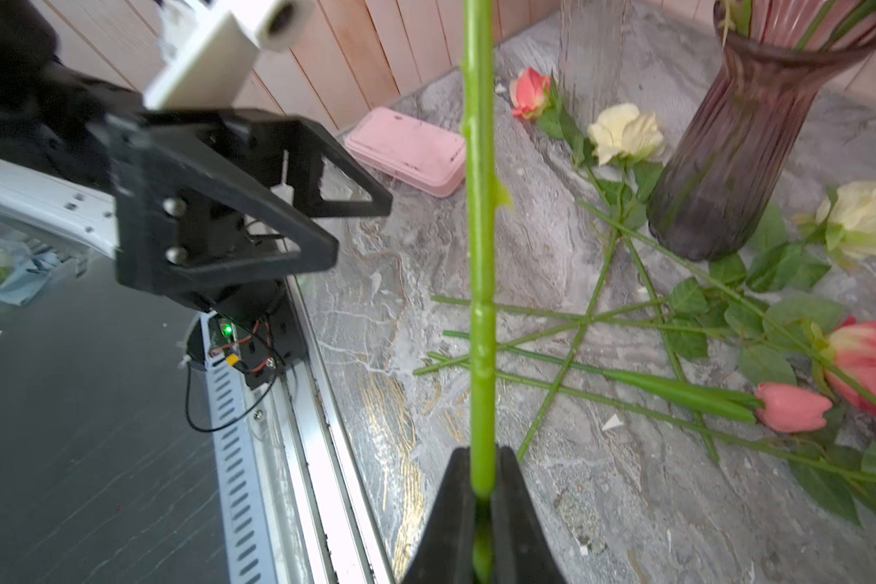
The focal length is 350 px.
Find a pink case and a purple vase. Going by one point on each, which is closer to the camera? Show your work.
Pink case: pixel (408, 148), depth ≈ 50.5 cm
Purple vase: pixel (721, 174), depth ≈ 30.8 cm
Depths: 30.8 < 50.5
Closer: purple vase
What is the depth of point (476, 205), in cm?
6.7
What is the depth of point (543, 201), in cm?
45.7
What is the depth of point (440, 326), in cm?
39.7
